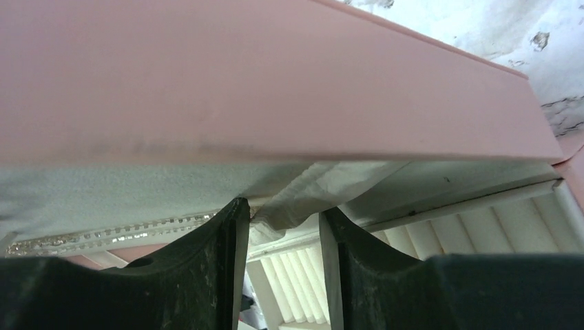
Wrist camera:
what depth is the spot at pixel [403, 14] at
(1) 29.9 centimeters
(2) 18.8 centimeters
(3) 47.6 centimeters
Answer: 2
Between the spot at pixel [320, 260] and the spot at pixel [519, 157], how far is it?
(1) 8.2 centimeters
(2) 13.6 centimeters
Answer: 2
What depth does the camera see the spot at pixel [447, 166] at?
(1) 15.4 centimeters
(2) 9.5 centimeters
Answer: 2
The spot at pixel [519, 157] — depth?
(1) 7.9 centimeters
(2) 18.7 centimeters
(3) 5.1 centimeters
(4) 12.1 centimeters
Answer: 1
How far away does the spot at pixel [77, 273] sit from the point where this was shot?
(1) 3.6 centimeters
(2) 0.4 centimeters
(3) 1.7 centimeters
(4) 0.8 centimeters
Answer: 1
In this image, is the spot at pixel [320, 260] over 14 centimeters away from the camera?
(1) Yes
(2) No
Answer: 1
